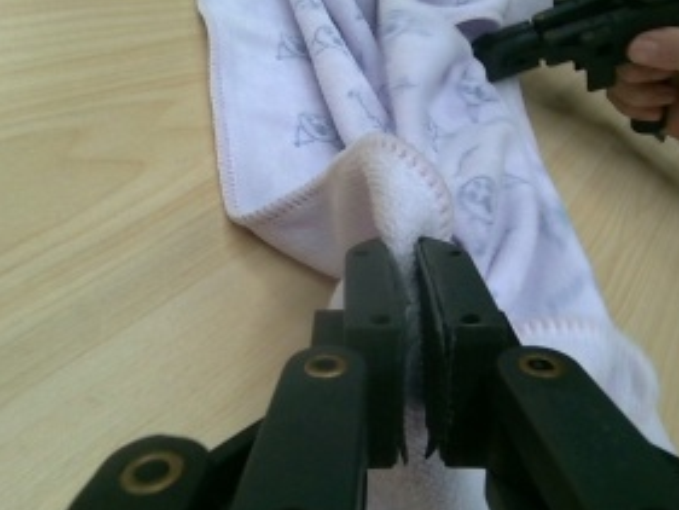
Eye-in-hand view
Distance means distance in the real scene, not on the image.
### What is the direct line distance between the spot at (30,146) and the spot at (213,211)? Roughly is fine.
~62 mm

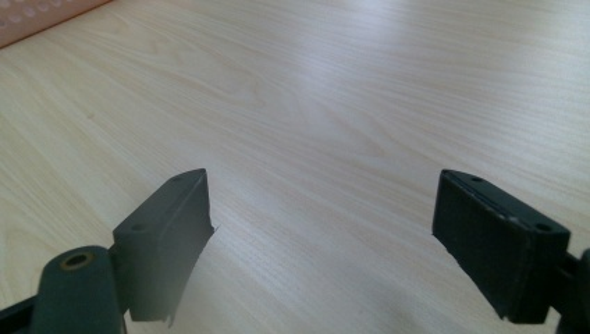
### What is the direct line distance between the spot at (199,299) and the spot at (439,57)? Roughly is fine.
~248 mm

